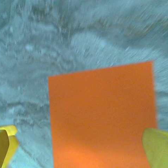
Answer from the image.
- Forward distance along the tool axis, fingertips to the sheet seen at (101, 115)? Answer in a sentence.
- The forward offset of the sheet seen at (101, 115) from the gripper's fingertips along the gripper's axis is 10.1 cm.
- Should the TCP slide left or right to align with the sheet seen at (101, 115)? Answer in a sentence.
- Relative to my fingers, the sheet seen at (101, 115) is on my right.
